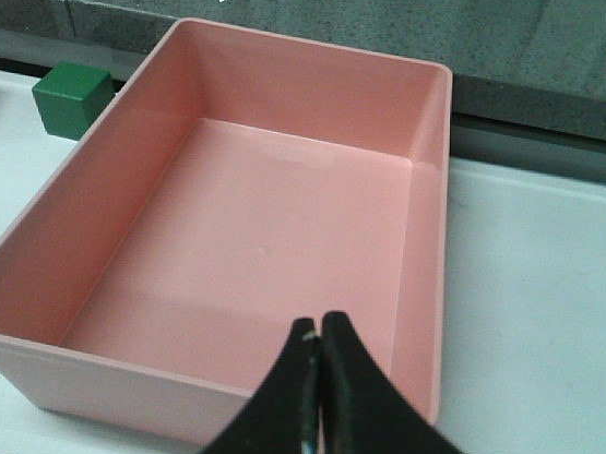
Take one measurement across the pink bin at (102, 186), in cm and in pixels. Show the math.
Real span ≈ 24.8 cm
Edges: (11, 225), (445, 242)
Span in pixels = √((445 - 11)² + (242 - 225)²) = 434 px
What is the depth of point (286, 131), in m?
0.529
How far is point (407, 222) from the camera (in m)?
0.464
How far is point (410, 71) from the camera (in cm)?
46.4
